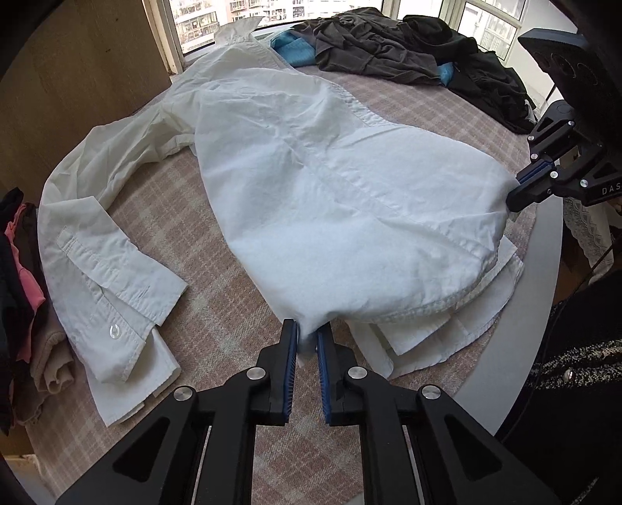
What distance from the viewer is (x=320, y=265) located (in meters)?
0.126

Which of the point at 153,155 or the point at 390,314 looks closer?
the point at 390,314

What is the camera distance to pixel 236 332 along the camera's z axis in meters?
0.154

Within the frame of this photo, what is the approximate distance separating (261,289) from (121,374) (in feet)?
0.428

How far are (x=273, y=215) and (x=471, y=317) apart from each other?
6.66 inches

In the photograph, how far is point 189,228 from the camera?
18.4 cm

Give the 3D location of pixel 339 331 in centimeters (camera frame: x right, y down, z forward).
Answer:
(2.1, 4.5, 15.4)

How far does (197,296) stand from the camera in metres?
0.163

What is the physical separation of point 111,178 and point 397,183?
11.20 inches

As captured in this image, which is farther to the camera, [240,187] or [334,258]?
[240,187]

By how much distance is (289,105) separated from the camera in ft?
0.646

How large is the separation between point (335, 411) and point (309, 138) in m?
0.195

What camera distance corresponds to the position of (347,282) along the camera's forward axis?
0.383 ft

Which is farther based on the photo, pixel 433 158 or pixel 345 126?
pixel 345 126

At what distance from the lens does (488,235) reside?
103 mm

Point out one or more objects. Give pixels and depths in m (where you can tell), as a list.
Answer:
- round table (517, 334)
- checked pink cloth (218, 295): 0.164 m
- long-sleeved shirt (311, 194): 0.156 m

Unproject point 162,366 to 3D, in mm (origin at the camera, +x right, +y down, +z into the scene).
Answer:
(-101, 71, 133)

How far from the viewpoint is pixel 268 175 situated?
0.159m
